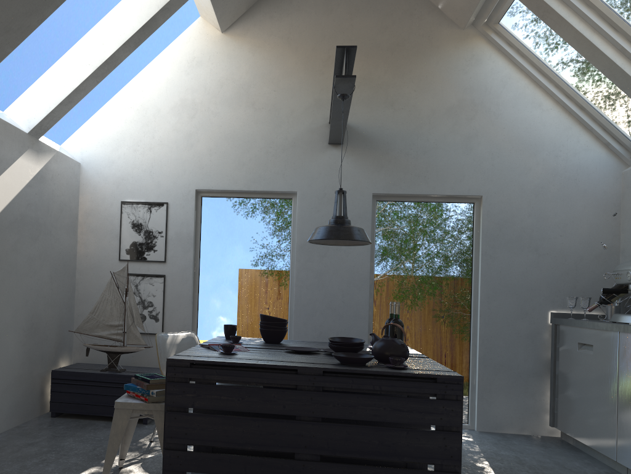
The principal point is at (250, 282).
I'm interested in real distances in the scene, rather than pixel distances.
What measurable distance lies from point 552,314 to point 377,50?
286cm

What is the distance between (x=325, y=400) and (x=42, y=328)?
2.95 m

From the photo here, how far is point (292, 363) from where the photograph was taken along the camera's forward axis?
287 centimetres

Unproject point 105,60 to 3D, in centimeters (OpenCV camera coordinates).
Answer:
(-112, -177, 429)

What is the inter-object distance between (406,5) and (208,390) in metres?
4.19

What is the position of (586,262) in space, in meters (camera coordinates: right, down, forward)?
(2.99, -0.18, 4.77)

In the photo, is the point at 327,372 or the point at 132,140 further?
the point at 132,140

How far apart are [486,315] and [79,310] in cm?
384

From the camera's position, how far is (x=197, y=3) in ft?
16.2

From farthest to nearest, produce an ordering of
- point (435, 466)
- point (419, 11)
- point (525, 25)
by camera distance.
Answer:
point (419, 11) > point (525, 25) > point (435, 466)

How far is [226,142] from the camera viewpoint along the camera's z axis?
518cm

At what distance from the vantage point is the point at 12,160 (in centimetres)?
415

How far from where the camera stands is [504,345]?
484 cm

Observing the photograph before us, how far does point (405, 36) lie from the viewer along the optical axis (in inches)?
197

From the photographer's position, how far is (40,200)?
4.59m

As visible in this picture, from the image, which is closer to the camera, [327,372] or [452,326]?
[327,372]

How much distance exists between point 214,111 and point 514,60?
2775 millimetres

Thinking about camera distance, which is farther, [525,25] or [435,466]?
[525,25]

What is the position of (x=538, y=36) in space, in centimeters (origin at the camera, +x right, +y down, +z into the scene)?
(245, -206, 452)

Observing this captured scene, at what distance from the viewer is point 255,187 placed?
5135 millimetres

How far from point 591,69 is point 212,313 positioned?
3.84 meters

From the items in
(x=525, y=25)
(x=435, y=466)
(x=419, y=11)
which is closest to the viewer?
(x=435, y=466)

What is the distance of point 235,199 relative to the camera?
207 inches
